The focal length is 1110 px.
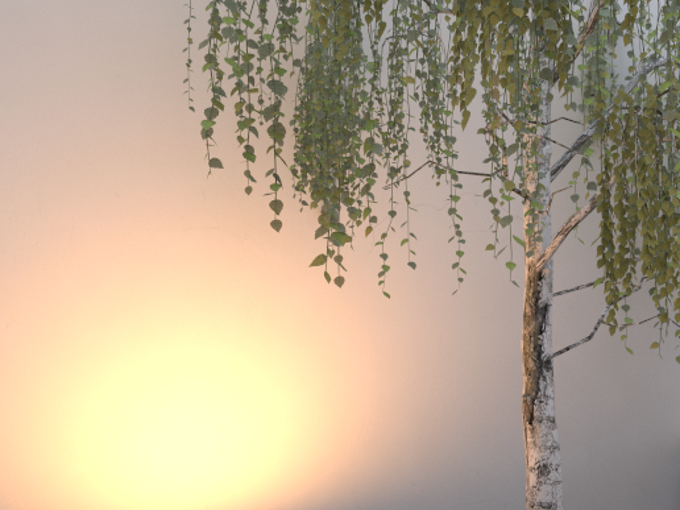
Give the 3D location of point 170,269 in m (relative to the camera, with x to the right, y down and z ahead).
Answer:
(-0.43, 0.04, 3.45)

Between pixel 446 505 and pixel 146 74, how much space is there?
1.52 metres

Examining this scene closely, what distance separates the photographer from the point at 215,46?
9.92 feet

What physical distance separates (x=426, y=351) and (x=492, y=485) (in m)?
0.50

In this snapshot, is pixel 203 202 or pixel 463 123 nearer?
pixel 463 123

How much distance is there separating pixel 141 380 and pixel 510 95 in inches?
63.4

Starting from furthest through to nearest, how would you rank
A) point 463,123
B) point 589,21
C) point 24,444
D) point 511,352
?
1. point 511,352
2. point 24,444
3. point 589,21
4. point 463,123

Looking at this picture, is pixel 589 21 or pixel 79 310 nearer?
pixel 589 21

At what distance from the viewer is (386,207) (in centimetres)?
362

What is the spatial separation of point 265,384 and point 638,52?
166cm

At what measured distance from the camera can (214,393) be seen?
346 cm

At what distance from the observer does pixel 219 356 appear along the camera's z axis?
11.4ft

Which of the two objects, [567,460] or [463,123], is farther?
[567,460]

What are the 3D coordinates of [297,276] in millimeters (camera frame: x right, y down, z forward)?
(-116, 63, 3539)

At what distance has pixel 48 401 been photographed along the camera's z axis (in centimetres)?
335

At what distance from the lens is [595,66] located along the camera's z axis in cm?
248

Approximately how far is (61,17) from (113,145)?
344 mm

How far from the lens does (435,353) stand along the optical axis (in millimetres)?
3644

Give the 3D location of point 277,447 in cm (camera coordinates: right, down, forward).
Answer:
(-16, 56, 350)

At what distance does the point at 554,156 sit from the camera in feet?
12.4

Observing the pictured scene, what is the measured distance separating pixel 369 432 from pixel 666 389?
3.48 ft

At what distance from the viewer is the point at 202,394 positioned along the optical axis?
3.45m

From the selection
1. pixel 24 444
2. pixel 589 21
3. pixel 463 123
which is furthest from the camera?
pixel 24 444
